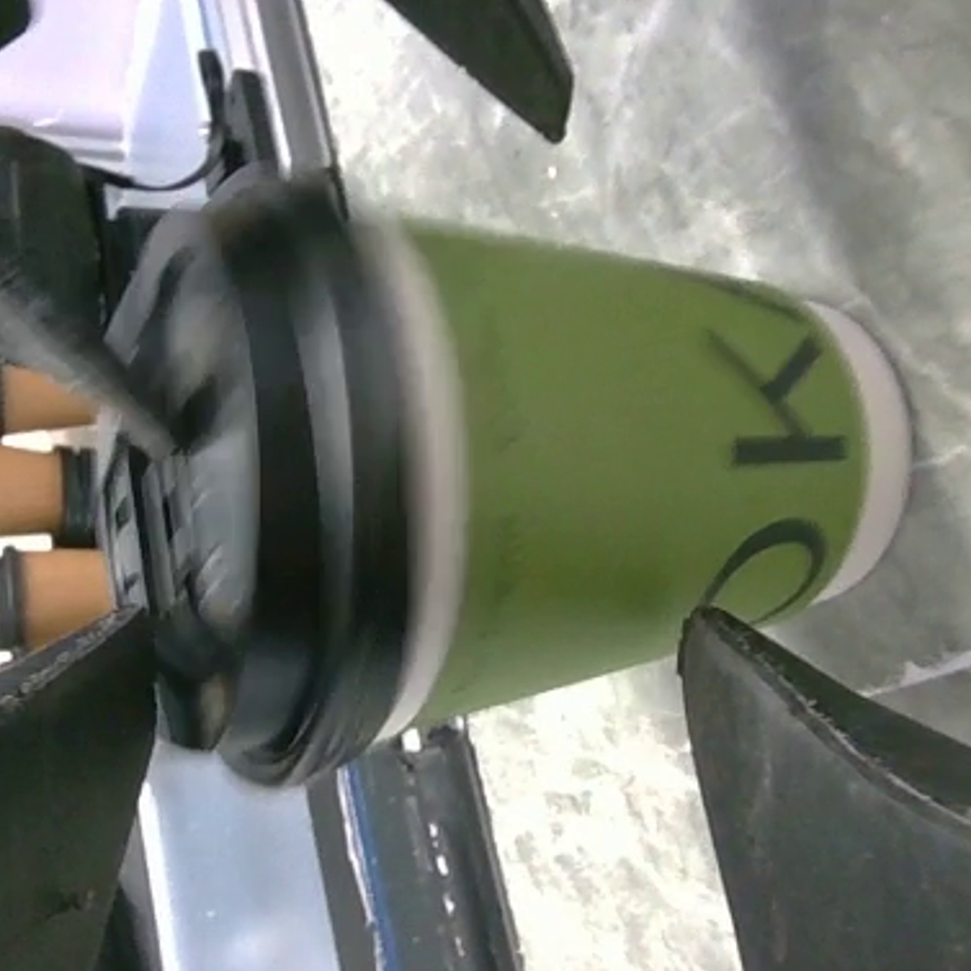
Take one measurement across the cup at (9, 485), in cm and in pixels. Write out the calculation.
Real size ≈ 6.7 cm
Edges: (7, 534), (11, 446)
Size in pixels = sqrt((11 - 7)^2 + (534 - 446)^2) = 88 px
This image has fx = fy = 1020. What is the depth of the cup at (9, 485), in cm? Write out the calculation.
Distance from the camera = focal length * real size / size in pixels = 1020 * 6.7 / 88 = 77.7 cm
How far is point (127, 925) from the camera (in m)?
1.02
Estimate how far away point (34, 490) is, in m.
0.77
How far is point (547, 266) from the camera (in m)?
0.14
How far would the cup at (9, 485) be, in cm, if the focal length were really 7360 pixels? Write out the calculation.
Distance from the camera = focal length * real size / size in pixels = 7360 * 6.7 / 88 = 560.4 cm
